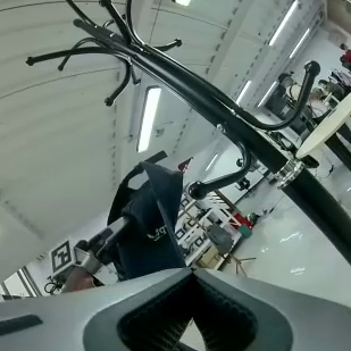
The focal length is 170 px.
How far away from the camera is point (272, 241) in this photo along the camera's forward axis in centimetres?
223.9

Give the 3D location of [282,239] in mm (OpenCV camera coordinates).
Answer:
(1496, 888, 2034)

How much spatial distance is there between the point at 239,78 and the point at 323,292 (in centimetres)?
477.4

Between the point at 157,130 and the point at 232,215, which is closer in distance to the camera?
the point at 157,130

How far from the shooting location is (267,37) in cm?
327.8

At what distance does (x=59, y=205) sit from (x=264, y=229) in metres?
3.76

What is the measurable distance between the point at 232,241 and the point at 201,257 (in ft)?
3.35

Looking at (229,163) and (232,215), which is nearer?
(232,215)

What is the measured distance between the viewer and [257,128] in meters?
0.23

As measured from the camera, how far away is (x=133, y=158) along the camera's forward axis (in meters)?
3.36

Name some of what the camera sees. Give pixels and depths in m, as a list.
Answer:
- slanting rack pole (313,198): 0.183 m
- cap (148,220): 0.337 m

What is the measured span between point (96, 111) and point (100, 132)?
372 mm

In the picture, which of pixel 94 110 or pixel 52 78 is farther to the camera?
pixel 94 110

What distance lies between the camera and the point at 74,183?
8.923ft

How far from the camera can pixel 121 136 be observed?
8.633 ft

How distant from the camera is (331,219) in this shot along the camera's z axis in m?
0.17

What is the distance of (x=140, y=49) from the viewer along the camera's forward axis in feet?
0.97

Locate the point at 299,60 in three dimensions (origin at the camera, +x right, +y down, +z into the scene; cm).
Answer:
(369.6, -368.6, 402.8)
